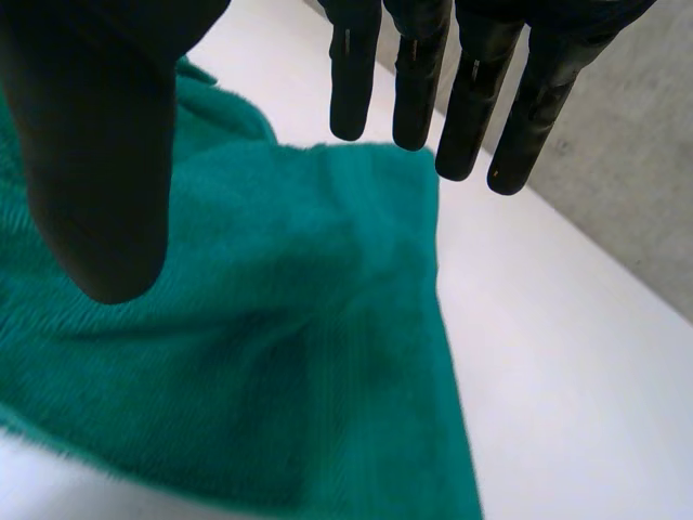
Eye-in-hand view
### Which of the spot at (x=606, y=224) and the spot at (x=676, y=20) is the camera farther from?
The spot at (x=606, y=224)

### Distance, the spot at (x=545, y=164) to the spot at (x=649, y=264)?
Around 7.9 inches

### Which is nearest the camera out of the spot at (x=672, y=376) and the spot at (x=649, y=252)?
The spot at (x=672, y=376)

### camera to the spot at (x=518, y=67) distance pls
Around 24.2 inches

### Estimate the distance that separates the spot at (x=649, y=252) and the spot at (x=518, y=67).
Around 12.6 inches

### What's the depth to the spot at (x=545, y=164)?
Around 24.9 inches

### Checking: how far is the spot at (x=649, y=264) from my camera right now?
Around 23.4 inches

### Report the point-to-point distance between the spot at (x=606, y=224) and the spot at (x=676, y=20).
Around 10.2 inches

